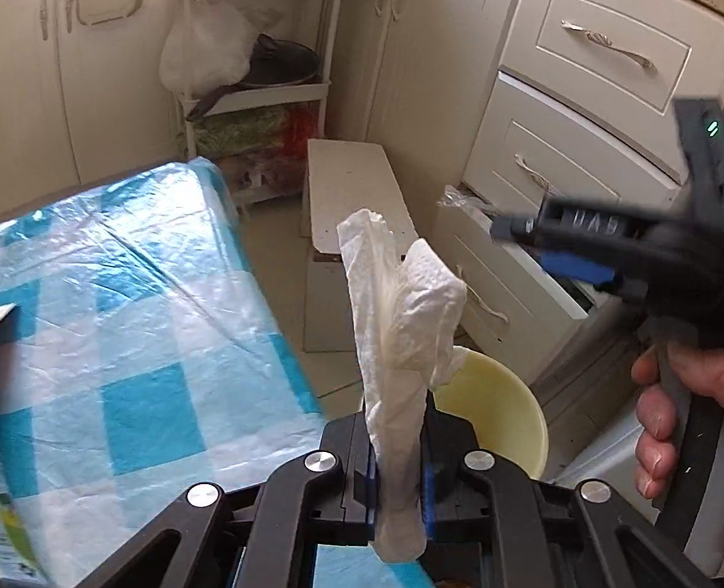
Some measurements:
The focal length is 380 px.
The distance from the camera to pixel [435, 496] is 7.0 cm.
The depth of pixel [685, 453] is 10.5 cm.
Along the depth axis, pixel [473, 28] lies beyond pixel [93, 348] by 30.0 cm.
